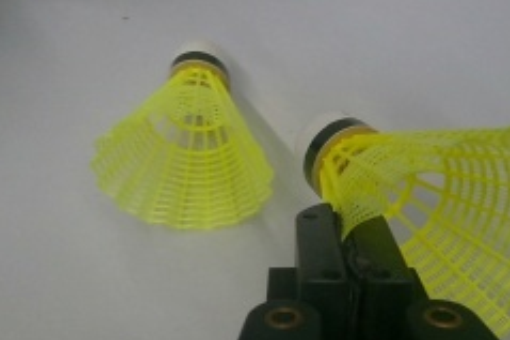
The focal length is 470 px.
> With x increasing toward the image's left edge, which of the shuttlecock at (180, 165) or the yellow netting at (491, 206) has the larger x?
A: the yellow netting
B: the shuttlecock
B
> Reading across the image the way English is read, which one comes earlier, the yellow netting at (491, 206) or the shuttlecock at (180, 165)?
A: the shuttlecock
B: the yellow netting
A
